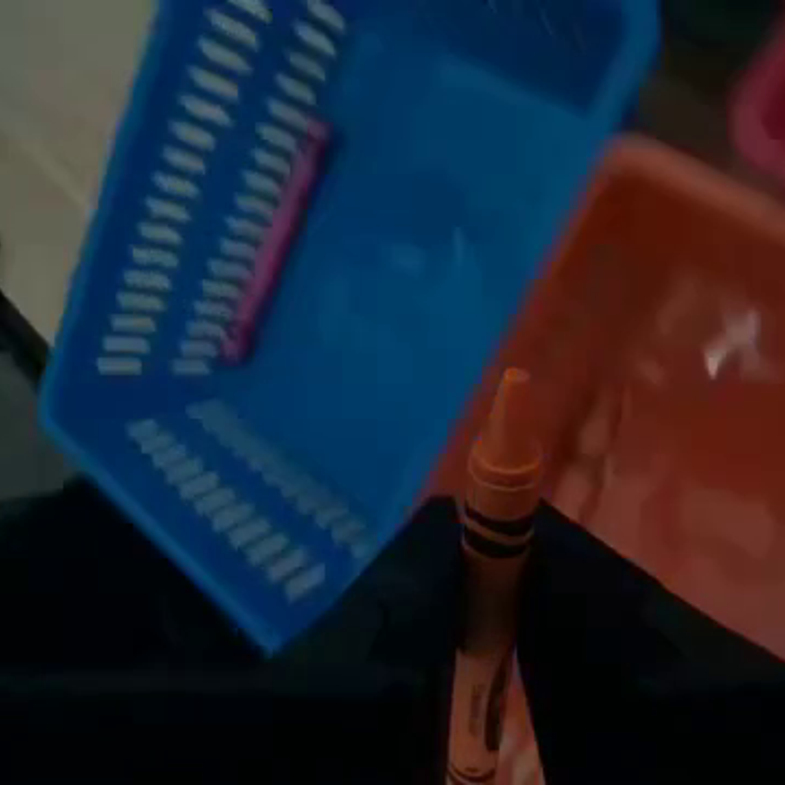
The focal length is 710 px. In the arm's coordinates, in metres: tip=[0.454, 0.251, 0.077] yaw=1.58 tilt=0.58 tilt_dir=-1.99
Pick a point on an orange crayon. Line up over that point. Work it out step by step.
Orange crayon: pixel (496, 504)
Spot straight below the gripper: (623, 435)
Error right in the picture ≈ 0.012 m (as if seen from straight overhead; perspective puts the point's pixel left of the landing spot)
Error up in the picture ≈ 0.009 m (as if seen from straight overhead; perspective puts the point's pixel below the landing spot)
Picture right, in the arm's axes = (cos(yaw), sin(yaw)) = (cos(1.58), sin(1.58)) = (-0.009, 1.000)
Picture up, in the arm's axes = (-sin(yaw), cos(yaw)) = (-1.000, -0.009)
Move = error right × picture right + error up × picture up = 0.012 × (-0.009, 1.000) + 0.009 × (-1.000, -0.009) = (-0.009, 0.012) m
New position = tip + move = (0.454, 0.251) + (-0.009, 0.012) = (0.445, 0.263) m
Length of the move = √((-0.009)² + 0.012²) = 0.015 m
Lined up before moving (within 0.02 m)? 0.015 < 0.02, so yes
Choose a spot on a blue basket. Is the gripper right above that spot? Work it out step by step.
Blue basket: pixel (264, 456)
Spot straight below the gripper: (623, 435)
Error right in the picture ≈ -0.106 m
Error up in the picture ≈ -0.015 m
Picture right, in the arm's axes = (cos(yaw), sin(yaw)) = (cos(1.58), sin(1.58)) = (-0.009, 1.000)
Picture up, in the arm's axes = (-sin(yaw), cos(yaw)) = (-1.000, -0.009)
Move = error right × picture right + error up × picture up = -0.106 × (-0.009, 1.000) + (-0.015) × (-1.000, -0.009) = (0.016, -0.106) m
New position = tip + move = (0.454, 0.251) + (0.016, -0.106) = (0.470, 0.145) m
Length of the move = √(0.016² + (-0.106)²) = 0.107 m
Lined up (within 0.02 m)? 0.107 ≥ 0.02, so no
